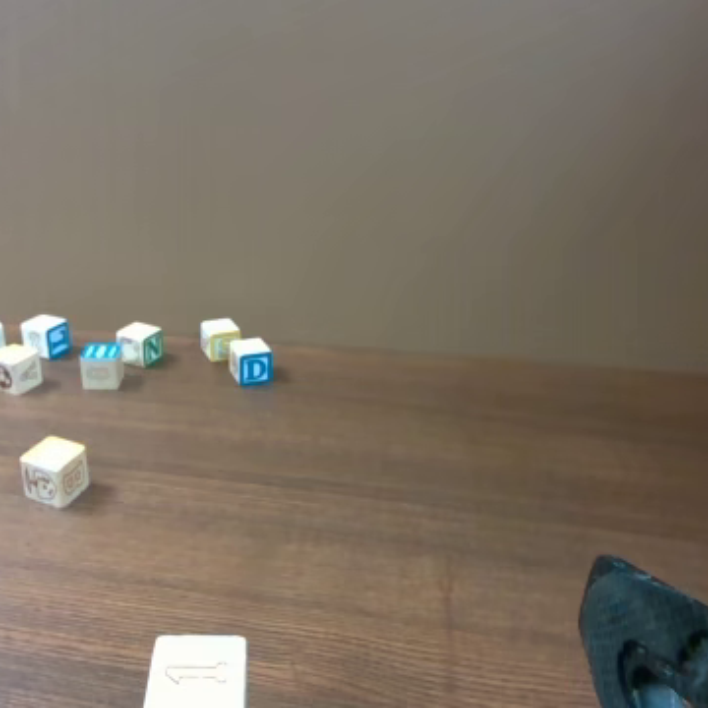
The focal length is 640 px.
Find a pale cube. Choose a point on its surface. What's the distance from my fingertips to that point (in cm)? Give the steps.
Where the fingertips would meet: pixel (273, 586), depth: about 9.5 cm
Pale cube: pixel (52, 463), depth: about 39.4 cm
Forward = object depth - fingertip depth = 39.4 - 9.5 = 29.9 cm
Right of the fingertips: about -13.8 cm
Down from the fingertips: about 3.4 cm
Total distance = sqrt(forward^2 + right^2 + down^2) = sqrt(29.9^2 + (-13.8)^2 + 3.4^2) = 33.1 cm
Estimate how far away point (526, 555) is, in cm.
37.4
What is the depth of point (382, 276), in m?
0.608
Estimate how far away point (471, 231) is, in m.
0.579
